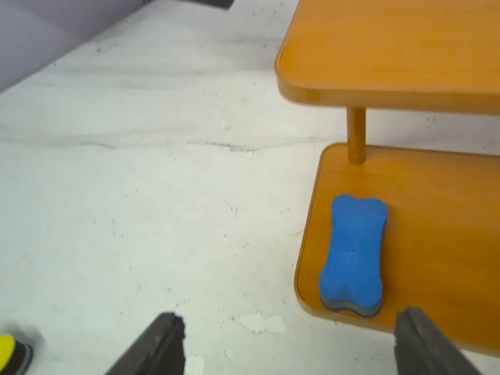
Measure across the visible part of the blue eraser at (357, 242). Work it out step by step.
True size ~ 6.7 cm
Opposite edges: (348, 309), (363, 199)
Size in pixels = sqrt((363 - 348)**2 + (309 - 199)**2) = 111 px
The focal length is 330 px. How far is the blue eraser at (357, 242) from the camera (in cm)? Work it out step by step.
Depth = focal length * true size / size in pixels = 330 * 6.7 / 111 = 19.9 cm
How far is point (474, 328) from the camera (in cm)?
18.8
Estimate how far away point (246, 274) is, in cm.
24.0
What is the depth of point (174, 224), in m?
0.277
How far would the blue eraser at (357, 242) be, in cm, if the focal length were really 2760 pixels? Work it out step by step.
Depth = focal length * true size / size in pixels = 2760 * 6.7 / 111 = 166.6 cm
